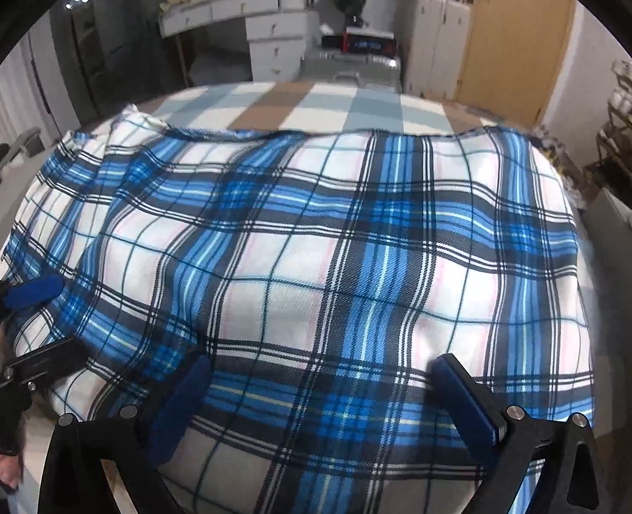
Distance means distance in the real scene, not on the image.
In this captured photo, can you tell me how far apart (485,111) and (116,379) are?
2.18 metres

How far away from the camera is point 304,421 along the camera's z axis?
0.09m

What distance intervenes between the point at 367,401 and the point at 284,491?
50 millimetres

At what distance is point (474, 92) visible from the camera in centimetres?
135.7

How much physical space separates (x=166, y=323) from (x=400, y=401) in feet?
0.37

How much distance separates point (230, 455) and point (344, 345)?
6.5 centimetres

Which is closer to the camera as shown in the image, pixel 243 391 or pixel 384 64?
pixel 243 391

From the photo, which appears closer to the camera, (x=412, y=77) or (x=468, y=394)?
(x=468, y=394)

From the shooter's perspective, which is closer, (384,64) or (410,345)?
(410,345)

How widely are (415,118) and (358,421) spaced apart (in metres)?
0.31

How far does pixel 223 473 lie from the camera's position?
73mm

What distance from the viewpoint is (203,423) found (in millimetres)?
85

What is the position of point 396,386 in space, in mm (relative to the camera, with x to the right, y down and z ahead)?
(32, 51, 94)

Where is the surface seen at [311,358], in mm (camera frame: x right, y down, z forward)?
(-2, 40, 99)

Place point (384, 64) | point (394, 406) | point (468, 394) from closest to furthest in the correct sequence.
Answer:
point (468, 394) < point (394, 406) < point (384, 64)

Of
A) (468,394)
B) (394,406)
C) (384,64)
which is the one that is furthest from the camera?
(384,64)

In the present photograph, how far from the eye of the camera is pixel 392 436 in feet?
0.27

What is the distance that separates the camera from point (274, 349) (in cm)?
10.2

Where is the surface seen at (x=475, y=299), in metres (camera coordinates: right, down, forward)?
(0.077, 0.020, 0.110)

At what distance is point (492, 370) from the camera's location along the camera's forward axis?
96 millimetres

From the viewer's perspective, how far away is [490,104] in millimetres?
1375

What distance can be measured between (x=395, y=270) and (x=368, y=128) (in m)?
0.19

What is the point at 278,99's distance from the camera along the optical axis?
29.9 centimetres
